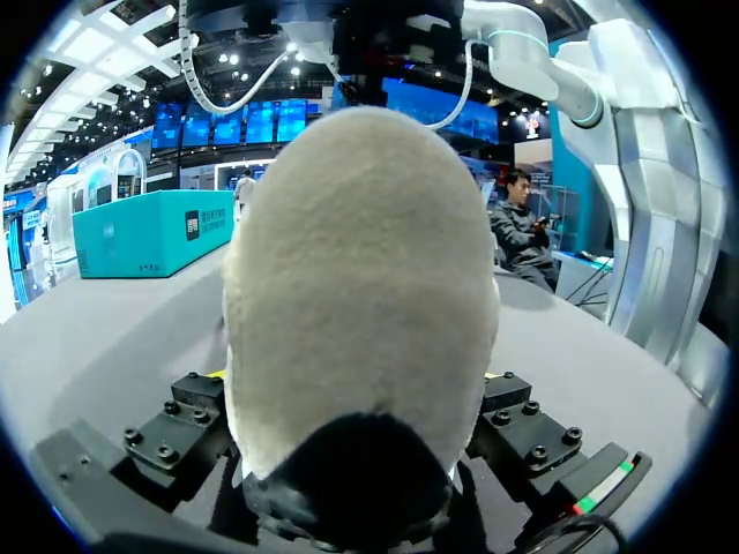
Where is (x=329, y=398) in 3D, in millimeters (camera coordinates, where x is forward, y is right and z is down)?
(52, -8, 29)

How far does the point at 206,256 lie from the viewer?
432 millimetres

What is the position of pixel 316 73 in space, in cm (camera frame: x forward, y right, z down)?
(292.1, -75.1, -333.6)

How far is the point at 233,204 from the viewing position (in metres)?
0.601

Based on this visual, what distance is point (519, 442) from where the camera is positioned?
4.8 cm

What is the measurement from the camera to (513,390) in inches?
2.86

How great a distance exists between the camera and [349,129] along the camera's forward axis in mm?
54

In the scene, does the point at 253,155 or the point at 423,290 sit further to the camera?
the point at 253,155

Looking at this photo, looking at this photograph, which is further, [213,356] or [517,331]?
[517,331]

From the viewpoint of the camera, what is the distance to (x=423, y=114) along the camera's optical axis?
85.59 inches

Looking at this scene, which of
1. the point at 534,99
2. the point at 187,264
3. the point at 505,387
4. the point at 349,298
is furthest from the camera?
the point at 534,99

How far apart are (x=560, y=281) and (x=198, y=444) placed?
1.271m

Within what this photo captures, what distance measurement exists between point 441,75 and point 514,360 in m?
3.922

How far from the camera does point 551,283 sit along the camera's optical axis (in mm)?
1124

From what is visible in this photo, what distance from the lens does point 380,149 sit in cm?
5.4

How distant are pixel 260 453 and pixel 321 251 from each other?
0.061 meters

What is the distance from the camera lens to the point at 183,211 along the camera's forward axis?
0.335 meters

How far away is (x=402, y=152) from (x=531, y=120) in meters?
4.695

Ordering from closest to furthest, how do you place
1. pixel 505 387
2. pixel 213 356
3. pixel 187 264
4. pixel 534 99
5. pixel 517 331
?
pixel 505 387 < pixel 213 356 < pixel 517 331 < pixel 187 264 < pixel 534 99

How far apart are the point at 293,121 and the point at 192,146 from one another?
221.5 centimetres

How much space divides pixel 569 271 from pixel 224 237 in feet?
4.266

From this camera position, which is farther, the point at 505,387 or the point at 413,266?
the point at 505,387

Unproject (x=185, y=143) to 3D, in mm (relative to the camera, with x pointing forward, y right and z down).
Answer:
(3495, -3676, -2758)
